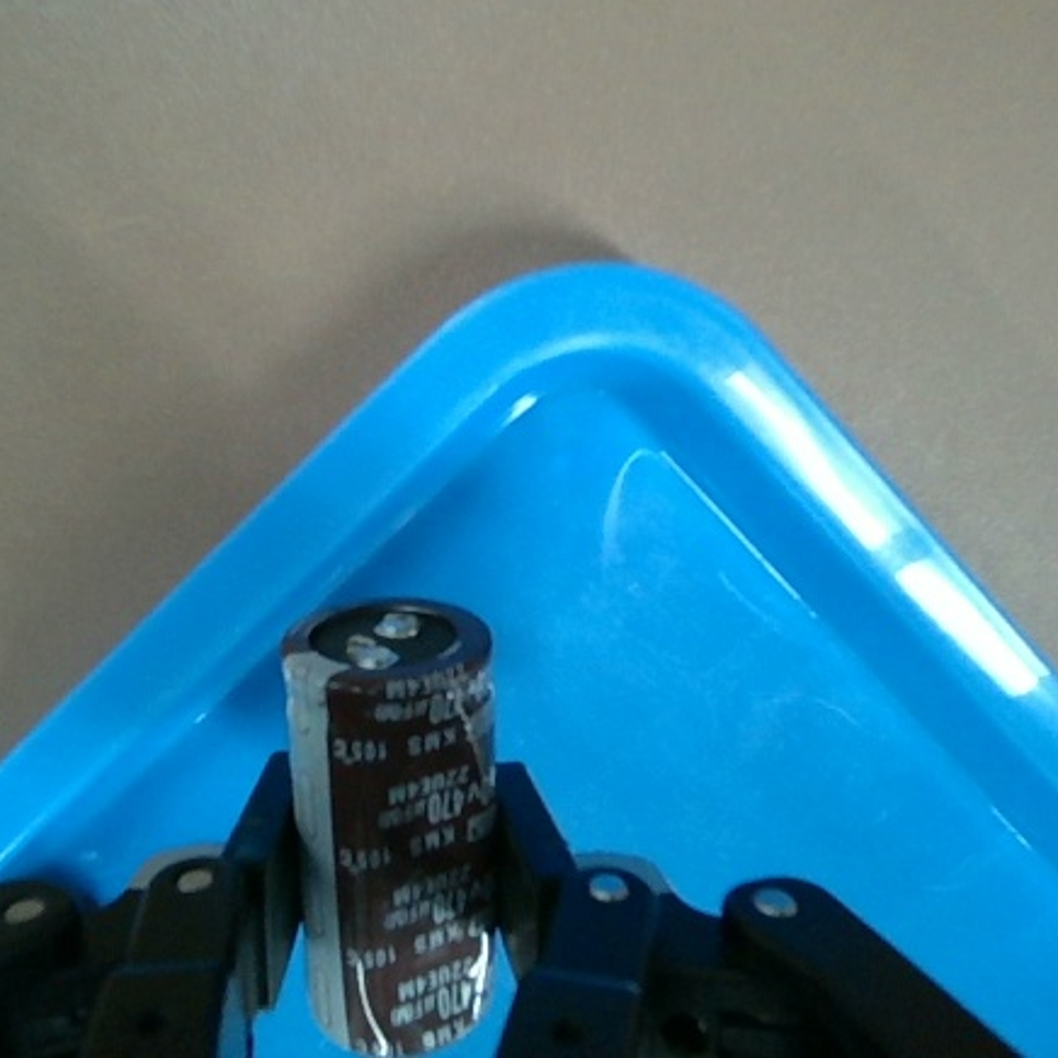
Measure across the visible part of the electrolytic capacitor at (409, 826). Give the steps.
Physical size ≈ 2.7 cm
Endpoints: (300, 832), (494, 823)
Apparent size = sqrt((494 - 300)^2 + (832 - 823)^2) = 194 px
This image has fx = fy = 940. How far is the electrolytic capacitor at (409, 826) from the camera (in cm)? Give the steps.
Distance = focal length * physical size / apparent size = 940 * 2.7 / 194 = 13.1 cm
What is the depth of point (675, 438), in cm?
17.6
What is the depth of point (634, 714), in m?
0.196
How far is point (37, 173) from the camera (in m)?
0.172
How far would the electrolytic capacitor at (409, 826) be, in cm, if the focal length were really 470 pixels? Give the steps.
Distance = focal length * physical size / apparent size = 470 * 2.7 / 194 = 6.5 cm
